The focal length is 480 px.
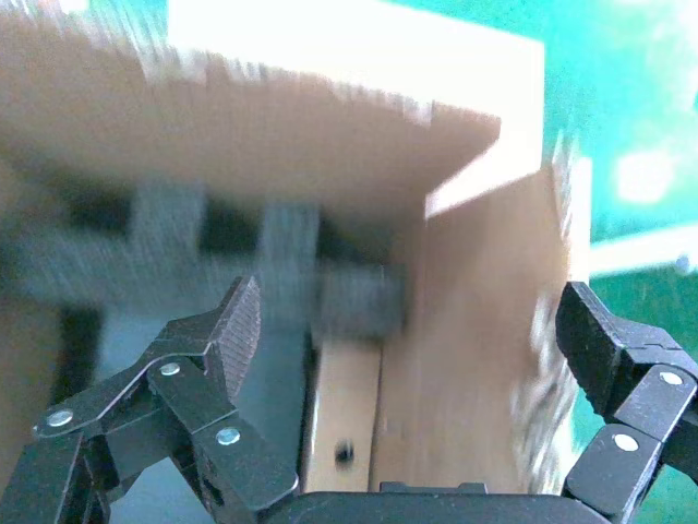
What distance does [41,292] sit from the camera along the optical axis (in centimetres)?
30.8

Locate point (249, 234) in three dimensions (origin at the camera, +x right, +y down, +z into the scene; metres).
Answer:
(-0.074, -0.021, 0.361)

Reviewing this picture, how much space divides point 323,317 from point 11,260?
194 millimetres

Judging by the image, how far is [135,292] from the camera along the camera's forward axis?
0.315m

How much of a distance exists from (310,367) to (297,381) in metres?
0.016

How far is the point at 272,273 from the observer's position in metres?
0.325

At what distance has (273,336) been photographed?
1.327 feet

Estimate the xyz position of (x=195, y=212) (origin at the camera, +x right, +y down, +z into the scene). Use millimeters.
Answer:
(-103, -34, 330)

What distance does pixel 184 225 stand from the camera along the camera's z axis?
1.071 feet

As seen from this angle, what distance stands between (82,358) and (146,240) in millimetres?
137

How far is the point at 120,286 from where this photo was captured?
1.030 ft

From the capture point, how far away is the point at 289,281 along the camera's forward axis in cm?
32.7

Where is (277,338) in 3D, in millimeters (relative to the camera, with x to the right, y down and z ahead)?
(-59, 65, 405)

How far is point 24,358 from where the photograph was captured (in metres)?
0.336

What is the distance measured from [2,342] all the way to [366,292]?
9.22 inches

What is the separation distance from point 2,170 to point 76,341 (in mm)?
146

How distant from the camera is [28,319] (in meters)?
0.336

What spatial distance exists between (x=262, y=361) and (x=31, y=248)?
0.599 feet
